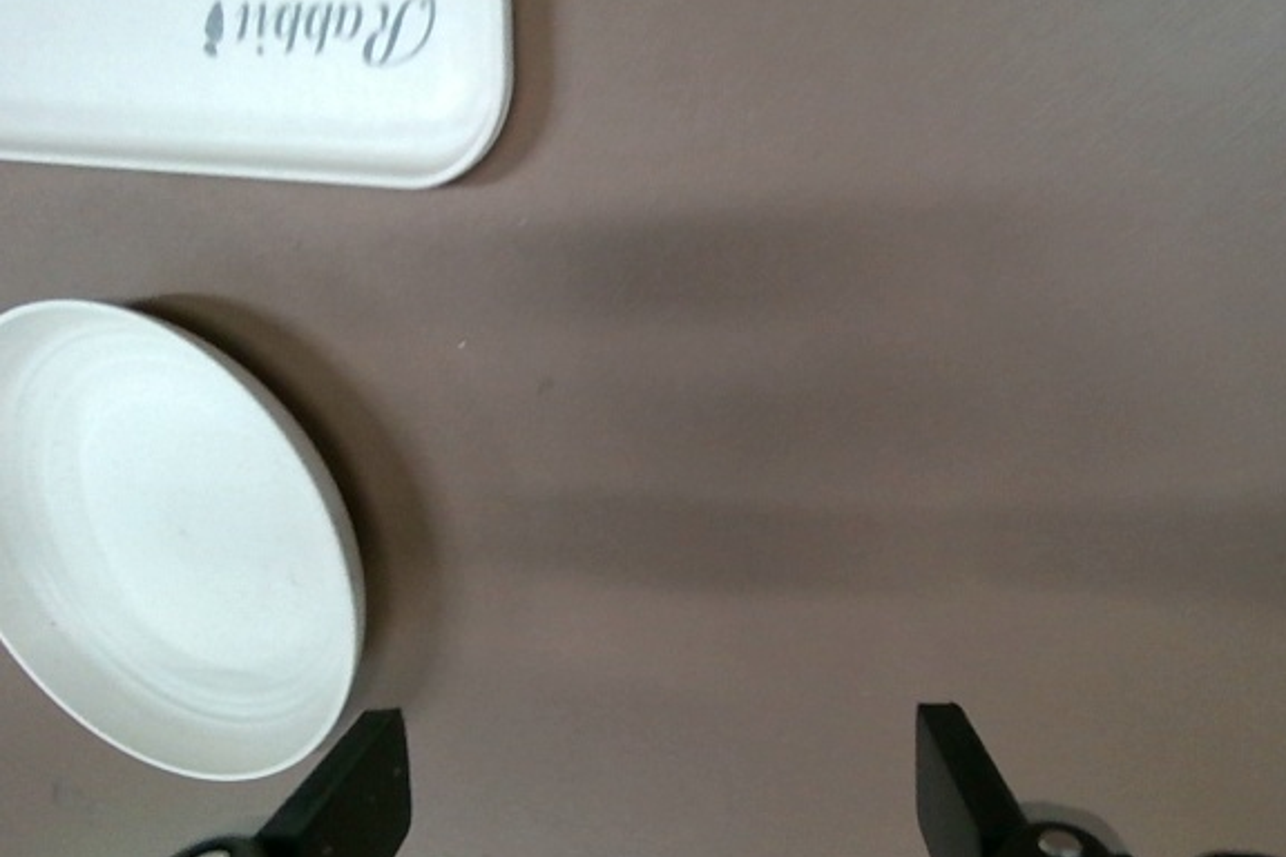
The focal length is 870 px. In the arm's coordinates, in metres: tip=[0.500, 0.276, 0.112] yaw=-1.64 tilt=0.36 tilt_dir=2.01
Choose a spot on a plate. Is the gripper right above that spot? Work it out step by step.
Plate: at (157, 538)
Going straight down, the gripper lands at: (794, 502)
Gap right in the image ≈ -0.264 m
Gap up in the image ≈ -0.046 m
Image right, in the arm's axes = (cos(yaw), sin(yaw)) = (cos(-1.64), sin(-1.64)) = (-0.069, -0.998)
Image up, in the arm's axes = (-sin(yaw), cos(yaw)) = (0.998, -0.069)
Move = gap right × image right + gap up × image up = -0.264 × (-0.069, -0.998) + (-0.046) × (0.998, -0.069) = (-0.028, 0.267) m
Target = tip + move = (0.500, 0.276) + (-0.028, 0.267) = (0.472, 0.543) m
Distance to move = √((-0.028)² + 0.267²) = 0.268 m
Lined up (within 0.02 m)? 0.268 ≥ 0.02, so no
